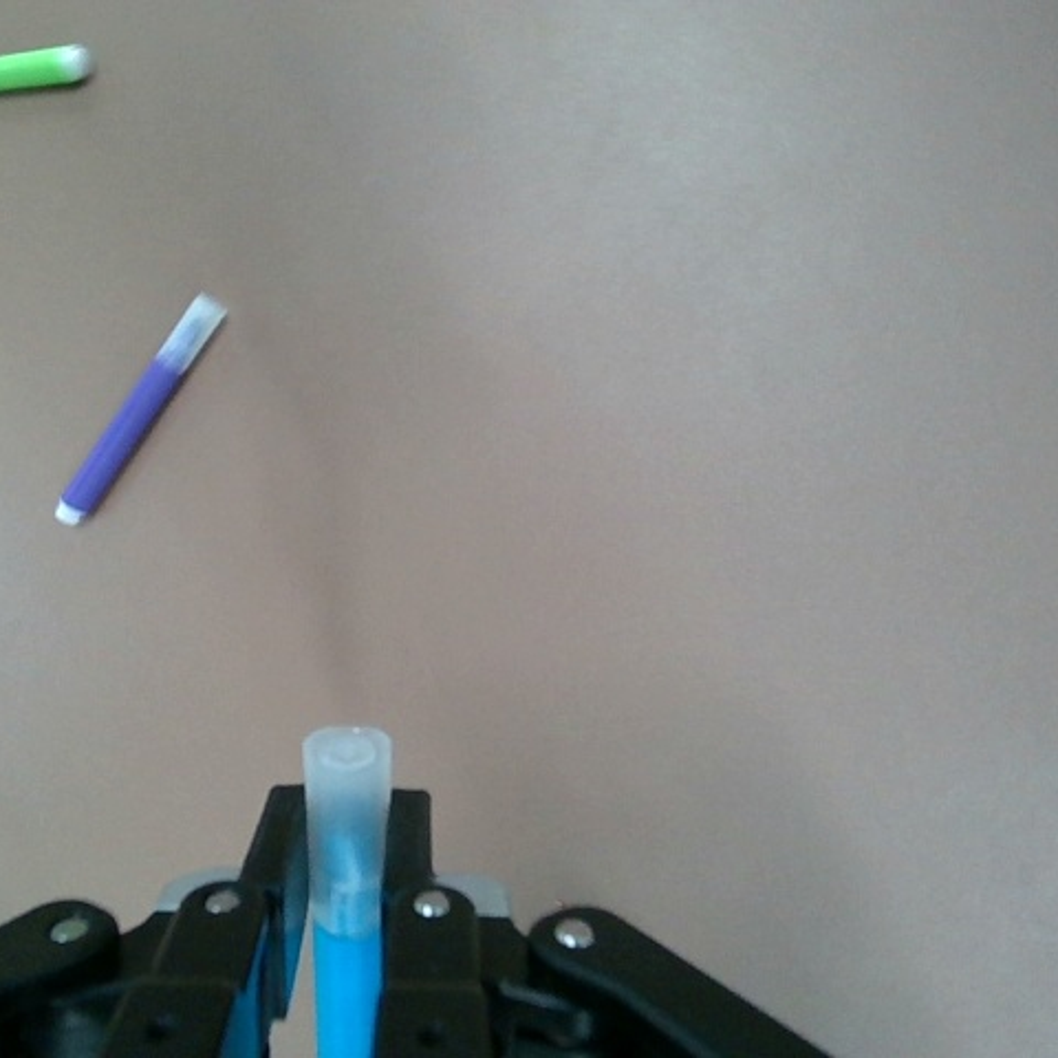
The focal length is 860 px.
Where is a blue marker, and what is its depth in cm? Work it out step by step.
Pixel: (120, 441)
Edges: (64, 524), (214, 300)
Span in the image = √((214 - 64)² + (524 - 300)²) = 270 px
True span ≈ 13.8 cm
Depth = focal length × true span / span in the image = 860 × 13.8 / 270 = 44.0 cm
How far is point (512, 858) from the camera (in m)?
0.365
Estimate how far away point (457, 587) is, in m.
0.370
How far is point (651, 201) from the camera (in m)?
0.339
